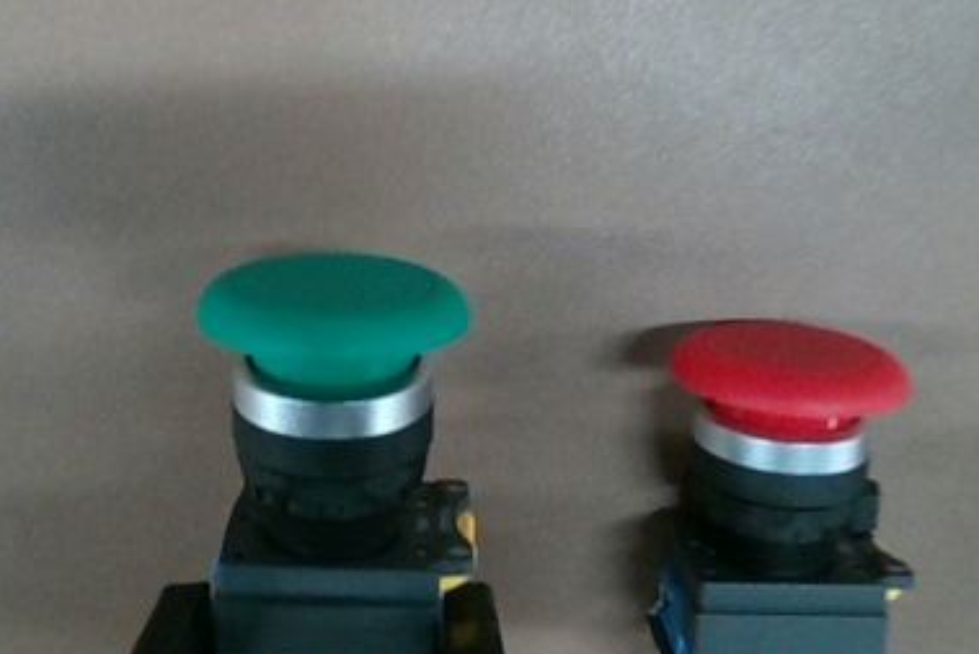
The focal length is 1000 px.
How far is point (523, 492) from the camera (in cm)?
19.3
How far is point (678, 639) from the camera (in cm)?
17.5
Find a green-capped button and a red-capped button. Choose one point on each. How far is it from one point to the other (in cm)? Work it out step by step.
Green-capped button: pixel (337, 311), depth ≈ 14.5 cm
Red-capped button: pixel (786, 381), depth ≈ 16.0 cm
Gap across the image ≈ 7.2 cm
Depth gap = 16.0 − 14.5 = 1.5 cm
Distance = √(gap across the image² + depth gap²) = √(7.2² + 1.5²) = 7.4 cm
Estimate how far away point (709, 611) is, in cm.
16.7
